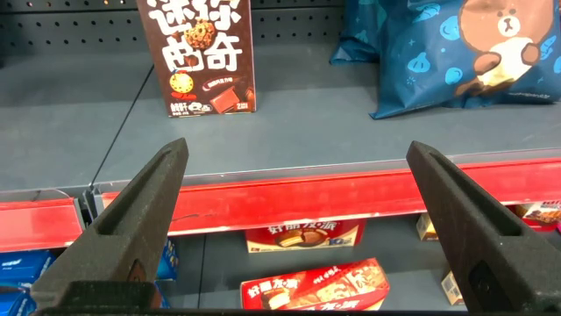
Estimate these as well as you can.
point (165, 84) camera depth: 28.6 cm
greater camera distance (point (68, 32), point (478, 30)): Point (68, 32)
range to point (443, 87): 27.4 cm
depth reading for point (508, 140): 26.7 cm
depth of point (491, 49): 26.0 cm
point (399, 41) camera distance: 29.0 cm
